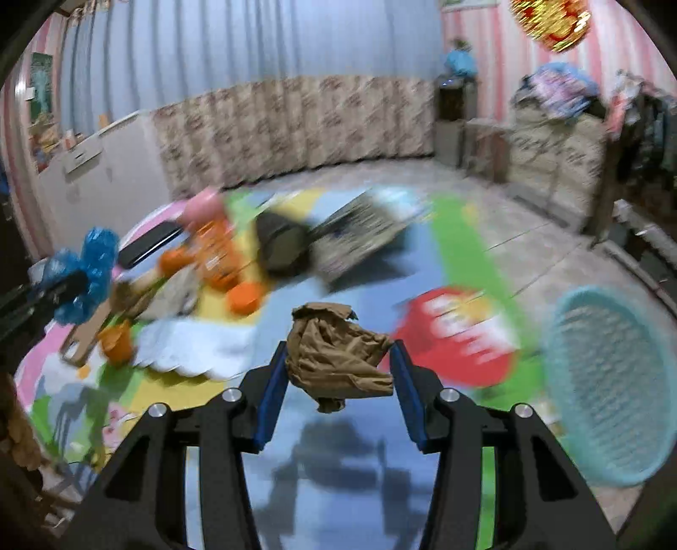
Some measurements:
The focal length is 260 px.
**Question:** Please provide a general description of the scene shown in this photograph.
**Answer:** The photograph shows an indoor room with a tiled floor, on which a colourful mat is spread with assorted items scattered across it. Curtains hang along the back of the room, and clothing and other belongings are piled up on the right. A black gripper extends into the foreground.

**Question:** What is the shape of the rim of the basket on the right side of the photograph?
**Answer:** Rounded, appearing oval

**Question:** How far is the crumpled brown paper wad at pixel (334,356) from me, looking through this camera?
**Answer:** The crumpled brown paper wad at pixel (334,356) sits about 0.10 metres away.

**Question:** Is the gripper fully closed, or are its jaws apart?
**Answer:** The jaws of the gripper are apart, with an object between their tips.

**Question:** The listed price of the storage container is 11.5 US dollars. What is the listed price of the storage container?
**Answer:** The listed price of the storage container is 11.5 US dollars.

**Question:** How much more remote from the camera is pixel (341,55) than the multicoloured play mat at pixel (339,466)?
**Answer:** Depth difference is 1.65 metres.

